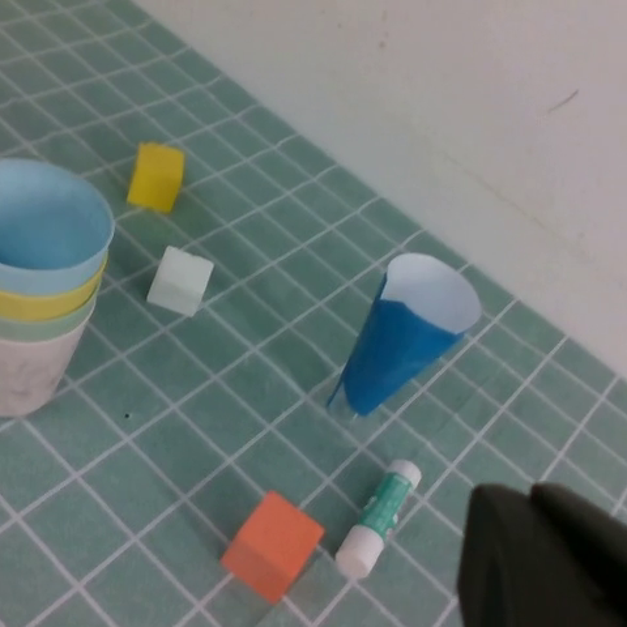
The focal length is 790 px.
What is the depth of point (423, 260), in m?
0.443
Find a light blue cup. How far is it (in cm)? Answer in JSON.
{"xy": [26, 227], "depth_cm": 39.6}
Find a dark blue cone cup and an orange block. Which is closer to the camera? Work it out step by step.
Dark blue cone cup: pixel (425, 307), depth ≈ 44.2 cm
Orange block: pixel (268, 554), depth ≈ 39.3 cm
Compare the depths: 39.3 < 44.2
Closer: orange block
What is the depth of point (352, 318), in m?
0.579
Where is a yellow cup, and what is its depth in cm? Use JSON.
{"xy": [9, 306], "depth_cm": 36.2}
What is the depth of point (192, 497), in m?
0.443
